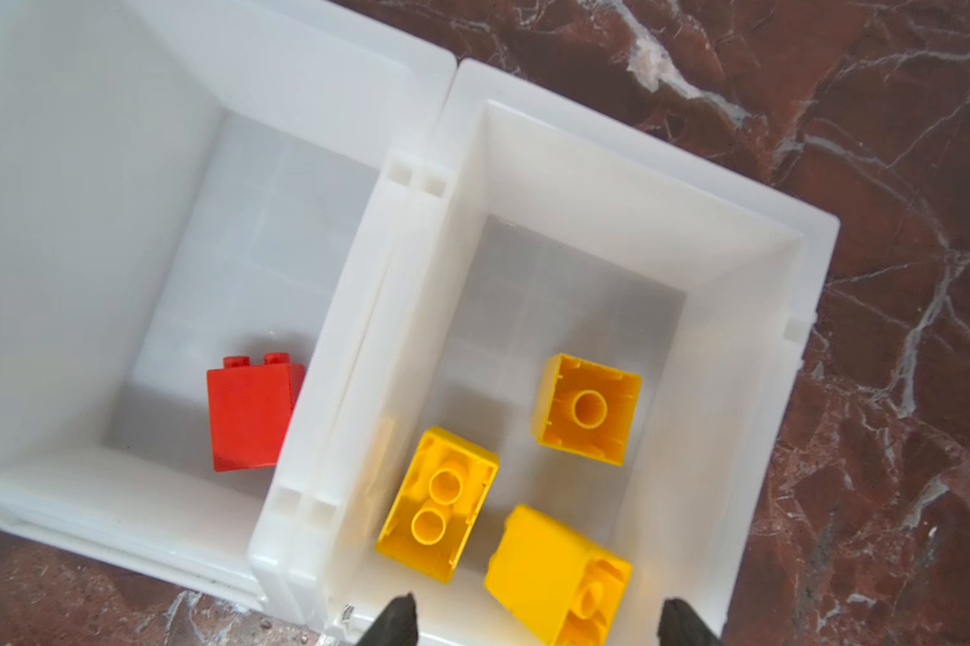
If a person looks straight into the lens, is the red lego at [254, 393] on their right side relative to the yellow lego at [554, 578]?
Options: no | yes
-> yes
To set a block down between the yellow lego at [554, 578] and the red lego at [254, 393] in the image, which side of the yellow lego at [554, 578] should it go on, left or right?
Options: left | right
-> left
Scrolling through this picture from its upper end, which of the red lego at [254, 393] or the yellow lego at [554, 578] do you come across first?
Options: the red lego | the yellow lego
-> the red lego
